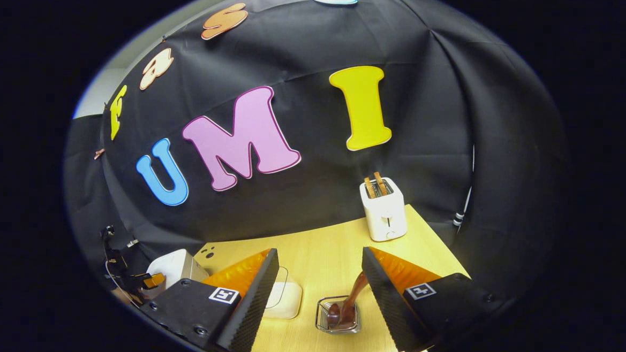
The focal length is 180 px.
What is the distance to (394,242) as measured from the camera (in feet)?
1.52

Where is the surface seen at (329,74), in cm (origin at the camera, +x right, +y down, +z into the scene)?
(4.7, -32.7, 40.3)

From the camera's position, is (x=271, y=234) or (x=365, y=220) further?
(x=271, y=234)

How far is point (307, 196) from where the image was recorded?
62.2 centimetres

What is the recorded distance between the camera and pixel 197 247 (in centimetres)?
77.4

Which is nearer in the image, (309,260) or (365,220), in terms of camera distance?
(309,260)

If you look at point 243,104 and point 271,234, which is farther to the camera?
point 271,234

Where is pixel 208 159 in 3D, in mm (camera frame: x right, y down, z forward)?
(-367, -69, 517)

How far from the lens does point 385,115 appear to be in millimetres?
476

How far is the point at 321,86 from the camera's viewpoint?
42.6 centimetres

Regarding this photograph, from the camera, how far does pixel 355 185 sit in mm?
611

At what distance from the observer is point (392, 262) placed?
0.10 meters

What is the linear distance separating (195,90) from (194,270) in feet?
2.23

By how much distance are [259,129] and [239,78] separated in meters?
0.20

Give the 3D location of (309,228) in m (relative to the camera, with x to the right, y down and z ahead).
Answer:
(-0.014, 0.257, 0.705)

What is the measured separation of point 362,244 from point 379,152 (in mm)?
362

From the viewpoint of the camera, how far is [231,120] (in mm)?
463

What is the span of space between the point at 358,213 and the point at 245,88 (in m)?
0.66

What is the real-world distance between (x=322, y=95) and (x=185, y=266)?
712 millimetres

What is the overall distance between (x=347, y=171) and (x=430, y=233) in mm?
374

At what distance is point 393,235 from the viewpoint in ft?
1.50
